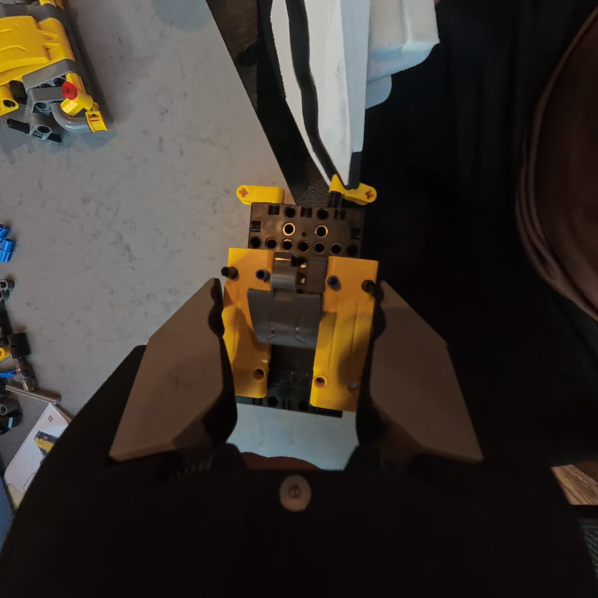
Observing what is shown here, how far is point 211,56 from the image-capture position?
0.159 meters

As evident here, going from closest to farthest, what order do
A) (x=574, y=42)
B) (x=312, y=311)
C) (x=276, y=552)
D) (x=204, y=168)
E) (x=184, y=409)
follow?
(x=276, y=552), (x=184, y=409), (x=312, y=311), (x=204, y=168), (x=574, y=42)

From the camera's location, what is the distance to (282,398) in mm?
135

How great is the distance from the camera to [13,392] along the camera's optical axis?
7.22 inches

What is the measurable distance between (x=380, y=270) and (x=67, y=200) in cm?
26.9

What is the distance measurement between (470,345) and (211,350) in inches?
10.33

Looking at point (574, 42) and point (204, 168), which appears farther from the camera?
point (574, 42)

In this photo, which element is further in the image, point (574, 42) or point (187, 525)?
point (574, 42)

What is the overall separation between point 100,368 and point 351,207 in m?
0.192

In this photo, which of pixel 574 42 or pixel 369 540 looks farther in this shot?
pixel 574 42

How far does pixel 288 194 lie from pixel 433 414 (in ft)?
0.439

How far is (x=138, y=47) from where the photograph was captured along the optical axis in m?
0.164

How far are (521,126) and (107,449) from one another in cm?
34.0

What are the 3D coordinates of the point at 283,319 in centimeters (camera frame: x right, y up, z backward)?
(-0.7, -0.9, -11.7)

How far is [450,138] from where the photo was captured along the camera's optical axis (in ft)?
0.899

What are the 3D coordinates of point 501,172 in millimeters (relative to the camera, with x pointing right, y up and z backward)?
(188, 117, -254)

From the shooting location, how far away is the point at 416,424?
6.5cm

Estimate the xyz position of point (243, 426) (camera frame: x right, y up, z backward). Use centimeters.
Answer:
(-3.5, -8.1, -16.8)

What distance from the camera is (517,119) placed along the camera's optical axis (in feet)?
0.760

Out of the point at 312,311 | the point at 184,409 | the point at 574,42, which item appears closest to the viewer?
the point at 184,409

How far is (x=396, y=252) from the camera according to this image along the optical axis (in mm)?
296

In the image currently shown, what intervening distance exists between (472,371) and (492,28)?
11.69 inches

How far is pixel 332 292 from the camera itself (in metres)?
0.124
